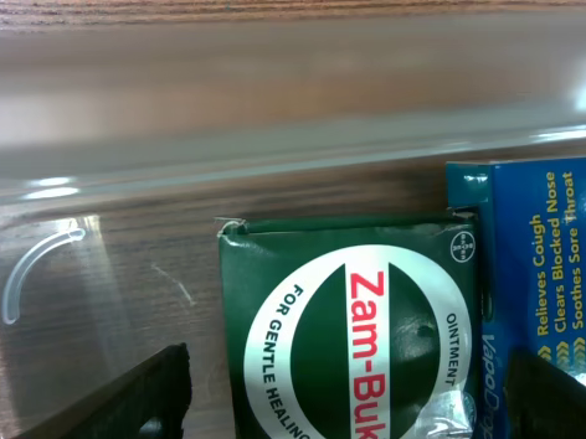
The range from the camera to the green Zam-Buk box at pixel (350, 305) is 0.09 m.
